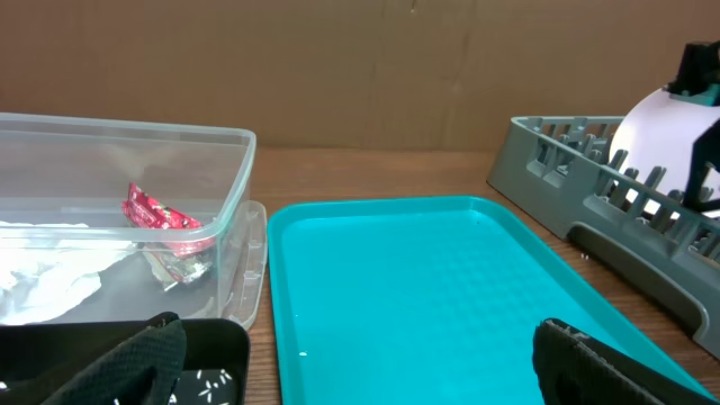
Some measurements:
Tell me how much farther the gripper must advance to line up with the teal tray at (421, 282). That'd be 0.214m.
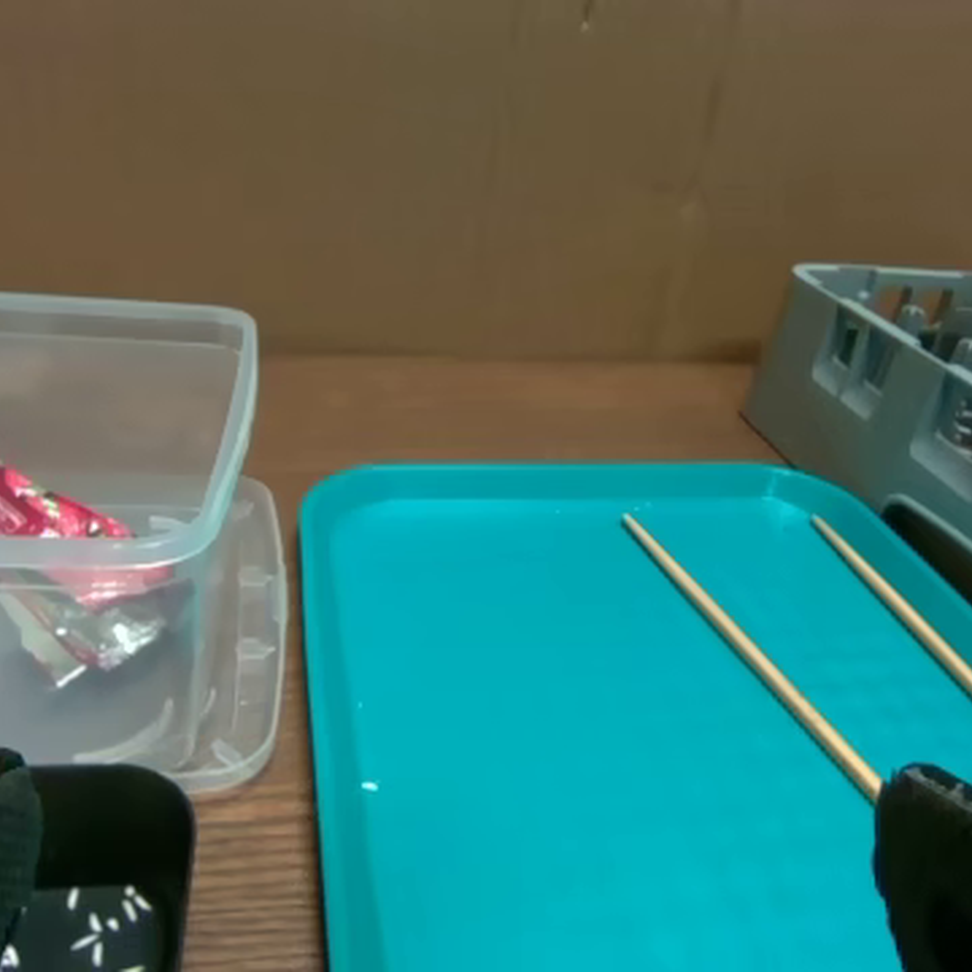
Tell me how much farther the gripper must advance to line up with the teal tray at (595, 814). That'd be 0.147m.
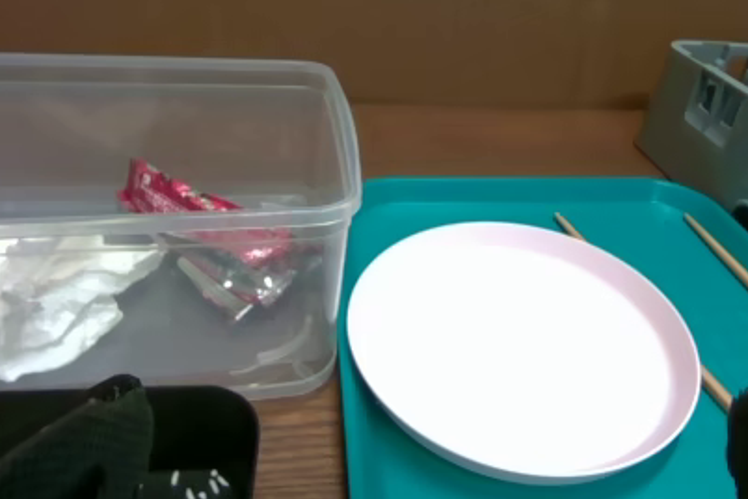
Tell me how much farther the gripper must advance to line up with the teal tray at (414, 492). That'd be 0.103m.
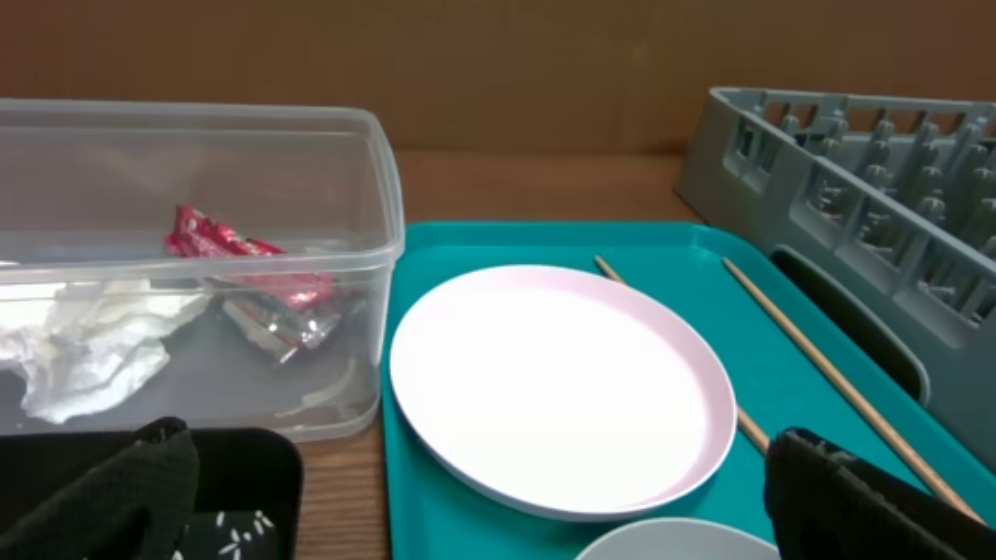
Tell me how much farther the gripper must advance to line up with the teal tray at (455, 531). That'd be 0.104m.
